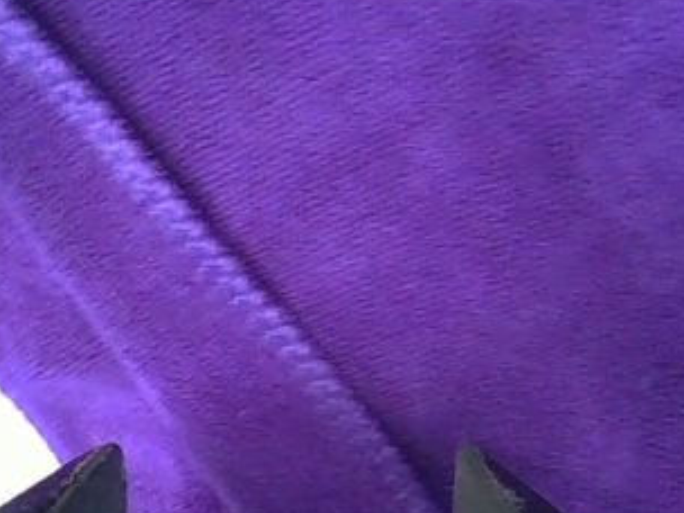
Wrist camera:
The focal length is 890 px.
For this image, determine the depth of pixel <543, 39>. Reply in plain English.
Depth: 4.8 inches.
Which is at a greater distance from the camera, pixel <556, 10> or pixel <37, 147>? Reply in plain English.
Pixel <37, 147>.
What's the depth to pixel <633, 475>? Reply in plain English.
It's about 5.5 inches away.
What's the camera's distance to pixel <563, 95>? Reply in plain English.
It's 4.9 inches away.
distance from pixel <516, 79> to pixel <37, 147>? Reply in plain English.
Roughly 3.0 inches.
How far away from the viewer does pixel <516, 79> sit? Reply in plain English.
4.9 inches or so.
